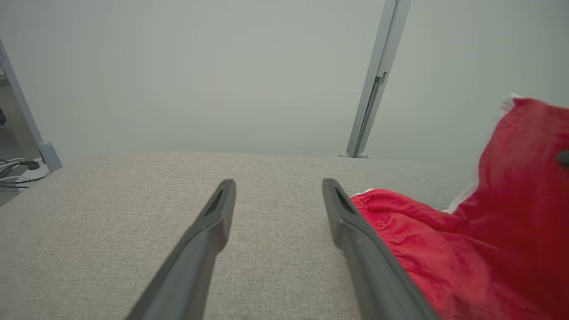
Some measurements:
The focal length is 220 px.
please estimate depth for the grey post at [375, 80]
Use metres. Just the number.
0.665
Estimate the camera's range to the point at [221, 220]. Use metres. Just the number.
0.083
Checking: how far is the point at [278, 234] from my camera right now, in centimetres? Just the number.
22.9
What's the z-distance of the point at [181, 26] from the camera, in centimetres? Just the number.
55.8
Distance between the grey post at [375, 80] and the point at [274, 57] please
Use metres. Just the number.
0.317
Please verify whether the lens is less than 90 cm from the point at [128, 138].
yes
